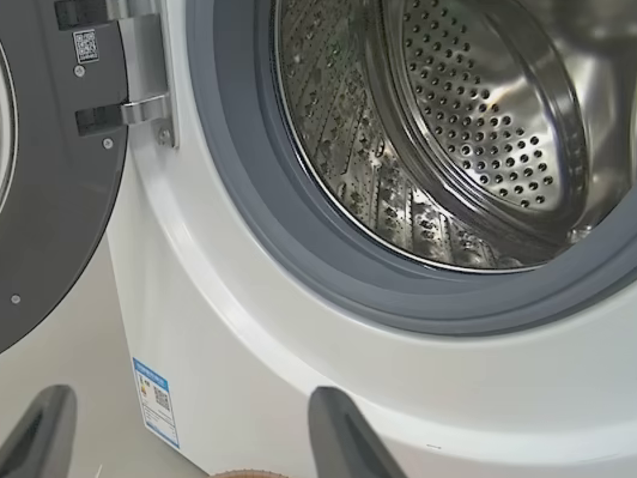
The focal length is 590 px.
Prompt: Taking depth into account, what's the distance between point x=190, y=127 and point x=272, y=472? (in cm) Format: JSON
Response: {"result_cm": 30.6}

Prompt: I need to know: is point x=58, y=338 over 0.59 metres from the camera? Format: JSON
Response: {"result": true}

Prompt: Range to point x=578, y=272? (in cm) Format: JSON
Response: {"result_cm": 34.1}

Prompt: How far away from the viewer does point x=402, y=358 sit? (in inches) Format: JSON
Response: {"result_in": 17.1}

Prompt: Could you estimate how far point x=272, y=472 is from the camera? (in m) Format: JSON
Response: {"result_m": 0.503}

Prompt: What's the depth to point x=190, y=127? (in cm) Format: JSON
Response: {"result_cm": 48.9}

